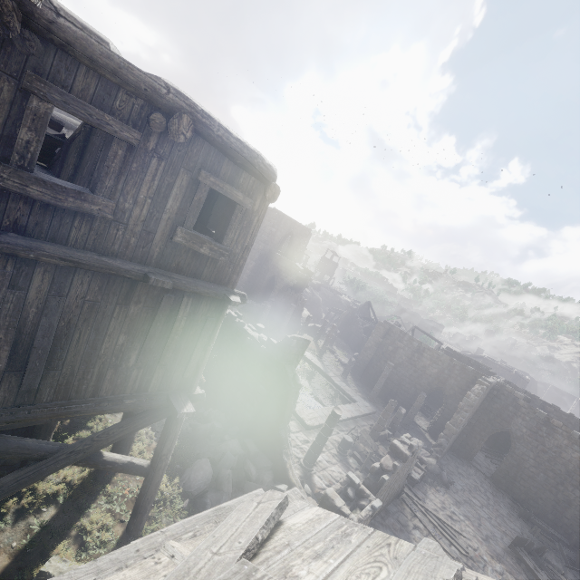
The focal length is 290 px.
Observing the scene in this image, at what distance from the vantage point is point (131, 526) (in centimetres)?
760

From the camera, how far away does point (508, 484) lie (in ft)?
71.2

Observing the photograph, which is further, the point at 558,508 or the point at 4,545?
the point at 558,508

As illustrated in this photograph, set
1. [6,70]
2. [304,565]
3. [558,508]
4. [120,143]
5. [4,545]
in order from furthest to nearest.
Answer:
[558,508]
[4,545]
[120,143]
[6,70]
[304,565]

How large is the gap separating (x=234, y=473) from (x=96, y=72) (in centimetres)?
1208

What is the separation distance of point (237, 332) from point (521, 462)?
23.5m

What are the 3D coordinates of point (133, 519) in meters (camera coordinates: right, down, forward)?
(-4.09, 6.00, 7.58)

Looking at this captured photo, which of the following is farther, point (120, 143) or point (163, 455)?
point (163, 455)

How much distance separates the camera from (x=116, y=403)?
5.91 metres

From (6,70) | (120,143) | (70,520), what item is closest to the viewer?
(6,70)

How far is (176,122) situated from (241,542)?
5590mm

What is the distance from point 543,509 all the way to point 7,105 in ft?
106

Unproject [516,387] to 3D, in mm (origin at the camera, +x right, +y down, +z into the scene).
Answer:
(23330, 10052, 29922)

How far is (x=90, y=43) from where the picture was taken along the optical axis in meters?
3.70

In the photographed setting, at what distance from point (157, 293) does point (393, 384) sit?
2771cm

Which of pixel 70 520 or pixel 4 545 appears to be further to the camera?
pixel 70 520

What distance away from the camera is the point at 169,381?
6.71 meters

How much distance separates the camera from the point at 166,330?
6.11 m

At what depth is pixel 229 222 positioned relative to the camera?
19.9 feet

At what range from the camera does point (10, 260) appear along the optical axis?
400 cm

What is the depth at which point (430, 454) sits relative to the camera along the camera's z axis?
20.1 meters

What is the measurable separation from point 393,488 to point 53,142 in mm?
20305

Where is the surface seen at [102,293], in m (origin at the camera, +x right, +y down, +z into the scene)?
(-3.20, 0.05, 4.95)
